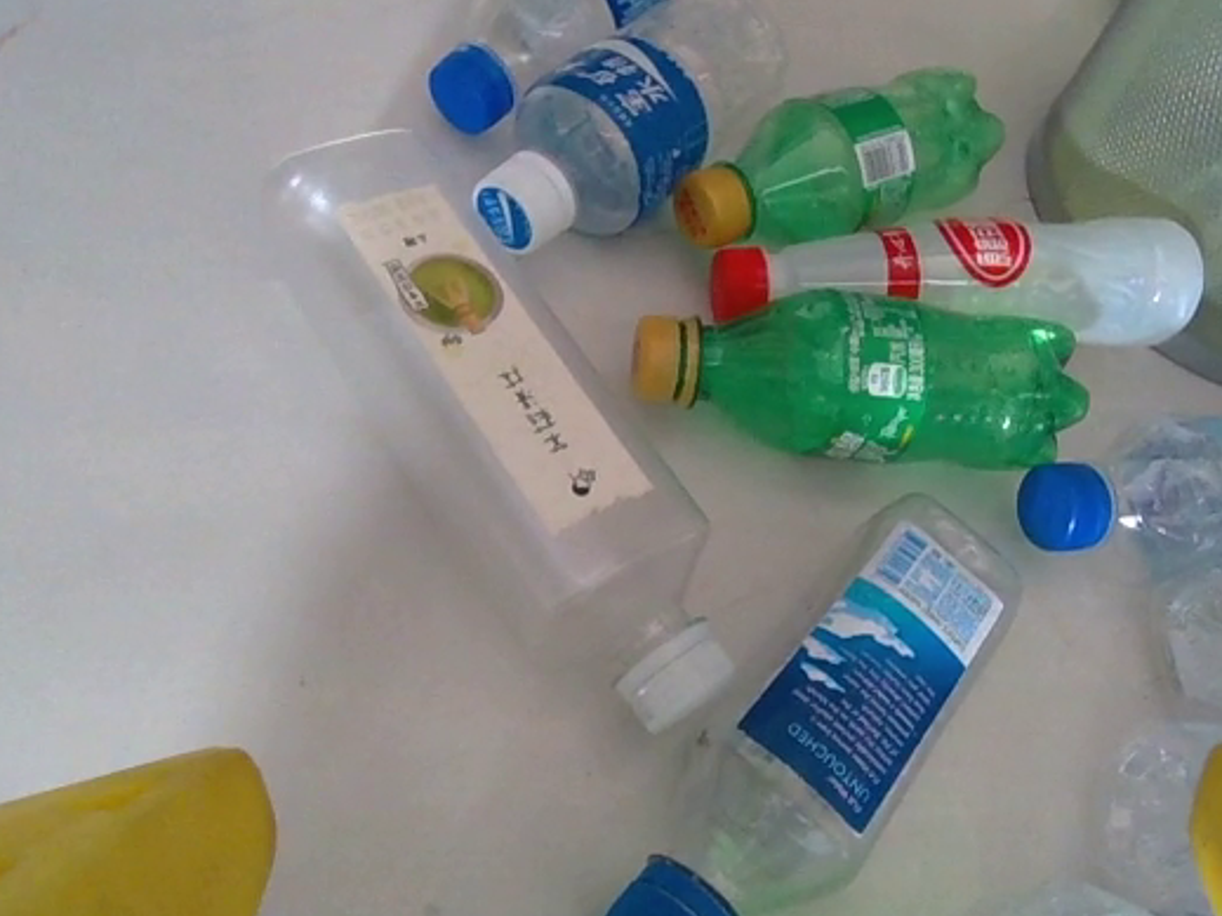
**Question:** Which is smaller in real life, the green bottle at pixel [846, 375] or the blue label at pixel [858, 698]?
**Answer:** the blue label

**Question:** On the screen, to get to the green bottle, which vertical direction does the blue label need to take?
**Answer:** up

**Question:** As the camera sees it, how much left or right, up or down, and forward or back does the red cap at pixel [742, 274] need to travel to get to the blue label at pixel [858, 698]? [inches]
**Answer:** 1.1 in to the right, 5.2 in down and 4.1 in back

